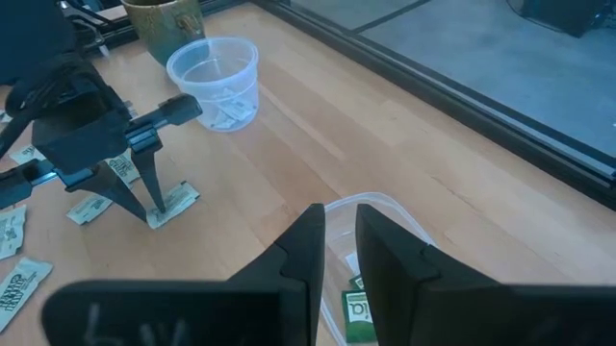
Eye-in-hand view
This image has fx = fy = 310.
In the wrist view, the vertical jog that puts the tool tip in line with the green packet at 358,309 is 138 mm down.
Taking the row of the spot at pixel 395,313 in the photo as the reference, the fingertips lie above it.
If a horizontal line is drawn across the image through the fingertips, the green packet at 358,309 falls below it.
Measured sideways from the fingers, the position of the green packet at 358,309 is 31 mm right.
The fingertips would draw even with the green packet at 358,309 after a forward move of 102 mm.
